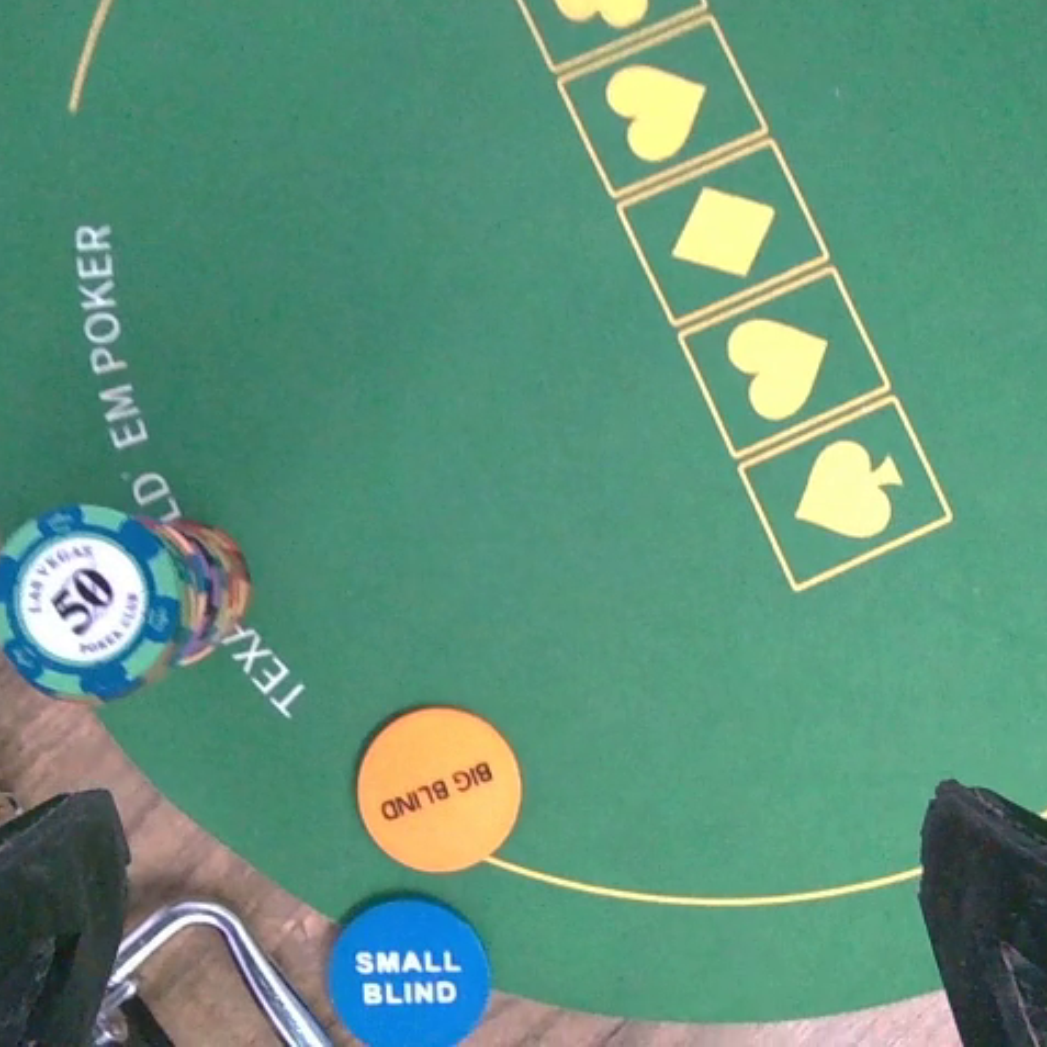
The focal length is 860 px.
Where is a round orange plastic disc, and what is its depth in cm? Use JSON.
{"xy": [437, 773], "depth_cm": 25.9}
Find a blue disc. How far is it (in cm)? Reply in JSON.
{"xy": [409, 964], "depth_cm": 25.6}
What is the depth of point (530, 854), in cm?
26.2
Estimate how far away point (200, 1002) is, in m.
0.259
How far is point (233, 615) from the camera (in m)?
0.250
